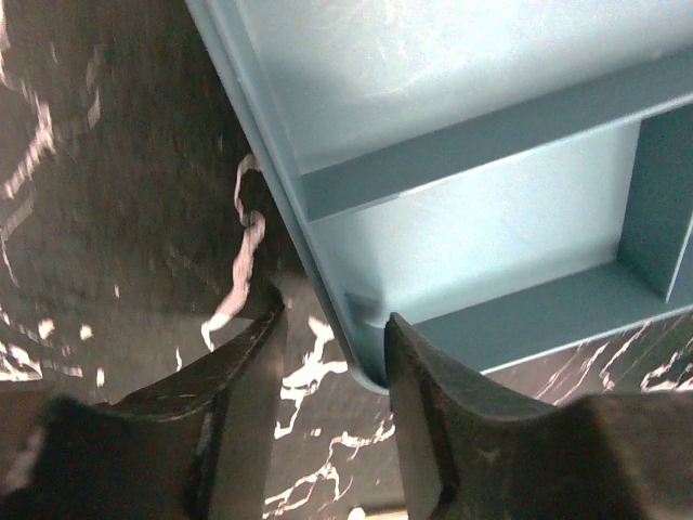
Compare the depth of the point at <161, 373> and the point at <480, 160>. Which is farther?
point at <161, 373>

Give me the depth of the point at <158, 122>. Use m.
0.105

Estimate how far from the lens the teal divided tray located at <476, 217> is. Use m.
0.141

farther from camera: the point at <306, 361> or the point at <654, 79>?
point at <306, 361>

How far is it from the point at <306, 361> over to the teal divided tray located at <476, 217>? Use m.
0.085

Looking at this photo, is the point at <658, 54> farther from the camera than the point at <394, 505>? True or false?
False.

